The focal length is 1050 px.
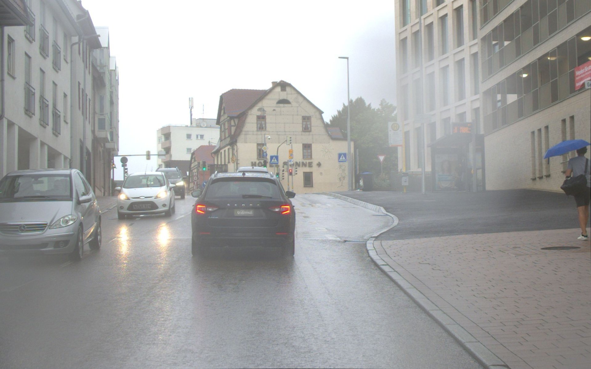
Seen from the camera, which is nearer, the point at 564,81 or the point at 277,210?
the point at 277,210

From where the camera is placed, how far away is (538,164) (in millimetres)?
48029

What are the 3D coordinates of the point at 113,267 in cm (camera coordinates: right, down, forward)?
(-278, 134, 1628)

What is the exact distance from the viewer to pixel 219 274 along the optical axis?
17115mm

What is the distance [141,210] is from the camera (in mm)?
33353

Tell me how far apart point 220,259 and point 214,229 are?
525 millimetres

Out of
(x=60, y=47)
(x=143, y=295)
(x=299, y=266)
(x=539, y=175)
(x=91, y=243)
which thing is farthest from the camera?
(x=539, y=175)

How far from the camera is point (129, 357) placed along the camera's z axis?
28.1ft

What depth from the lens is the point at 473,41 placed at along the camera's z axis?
72.9 m

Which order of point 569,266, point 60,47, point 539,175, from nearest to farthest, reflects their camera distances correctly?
point 569,266 → point 60,47 → point 539,175

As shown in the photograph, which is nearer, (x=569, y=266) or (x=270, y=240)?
(x=569, y=266)

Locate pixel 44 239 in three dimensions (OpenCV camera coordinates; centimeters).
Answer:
(-422, 99, 1791)

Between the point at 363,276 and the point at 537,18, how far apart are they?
40549 millimetres

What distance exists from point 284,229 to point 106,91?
157 feet

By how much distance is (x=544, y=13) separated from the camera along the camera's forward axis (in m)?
46.9

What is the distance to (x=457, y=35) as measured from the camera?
75.9m

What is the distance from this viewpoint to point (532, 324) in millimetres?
10000

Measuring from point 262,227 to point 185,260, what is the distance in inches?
54.4

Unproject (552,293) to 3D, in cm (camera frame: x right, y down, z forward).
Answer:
(301, 131, 1225)

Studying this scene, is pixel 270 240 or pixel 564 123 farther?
pixel 564 123

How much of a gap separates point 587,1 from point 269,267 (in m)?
28.5

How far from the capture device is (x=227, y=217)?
55.9ft

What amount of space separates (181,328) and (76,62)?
39617 millimetres
